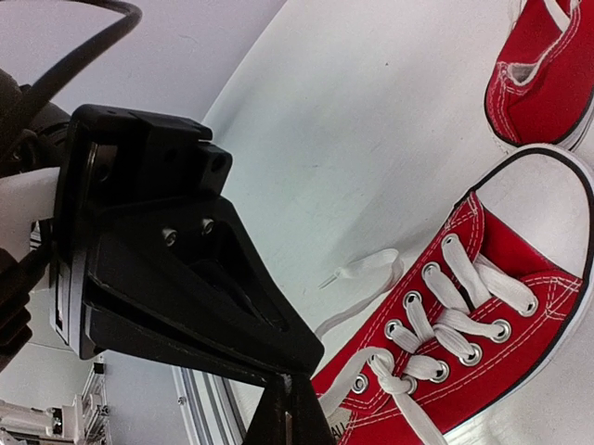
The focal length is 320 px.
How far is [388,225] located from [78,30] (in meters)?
0.570

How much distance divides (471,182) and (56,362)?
1954 millimetres

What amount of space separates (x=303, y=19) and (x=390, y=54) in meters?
0.218

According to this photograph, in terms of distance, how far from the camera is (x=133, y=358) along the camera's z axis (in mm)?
501

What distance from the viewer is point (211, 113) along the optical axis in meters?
0.548

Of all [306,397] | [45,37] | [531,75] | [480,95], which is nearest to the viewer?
[306,397]

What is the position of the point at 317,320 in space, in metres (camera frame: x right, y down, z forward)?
(0.021, 0.075, 0.241)

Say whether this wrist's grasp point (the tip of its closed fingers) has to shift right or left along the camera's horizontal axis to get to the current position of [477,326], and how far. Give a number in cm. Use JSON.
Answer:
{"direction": "right", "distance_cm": 7.5}

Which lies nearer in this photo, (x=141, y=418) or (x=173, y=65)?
(x=141, y=418)

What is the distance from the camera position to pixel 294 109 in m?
0.347

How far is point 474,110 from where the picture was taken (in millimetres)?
185

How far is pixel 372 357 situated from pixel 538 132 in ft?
0.447

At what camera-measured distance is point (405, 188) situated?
0.215 metres

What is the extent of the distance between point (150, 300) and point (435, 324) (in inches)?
4.52

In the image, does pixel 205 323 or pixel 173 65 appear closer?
pixel 205 323

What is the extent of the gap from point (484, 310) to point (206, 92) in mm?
579

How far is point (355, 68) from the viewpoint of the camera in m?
0.289

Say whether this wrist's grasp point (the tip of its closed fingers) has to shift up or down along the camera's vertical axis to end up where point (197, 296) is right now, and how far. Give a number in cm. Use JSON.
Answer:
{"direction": "up", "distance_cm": 3.0}

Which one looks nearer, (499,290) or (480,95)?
(499,290)

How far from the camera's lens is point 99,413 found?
0.568 meters

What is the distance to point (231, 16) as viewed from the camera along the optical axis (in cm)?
47.3

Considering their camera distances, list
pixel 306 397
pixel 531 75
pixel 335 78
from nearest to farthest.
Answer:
1. pixel 306 397
2. pixel 531 75
3. pixel 335 78

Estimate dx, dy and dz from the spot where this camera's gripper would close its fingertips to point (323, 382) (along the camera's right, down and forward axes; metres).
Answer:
(0.015, 0.031, 0.057)

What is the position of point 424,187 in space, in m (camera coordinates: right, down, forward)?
(0.091, -0.024, 0.203)

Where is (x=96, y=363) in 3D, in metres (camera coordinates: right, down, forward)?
(-0.486, 0.352, 0.647)

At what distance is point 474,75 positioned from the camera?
0.620 feet

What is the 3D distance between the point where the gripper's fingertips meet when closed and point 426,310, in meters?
0.071
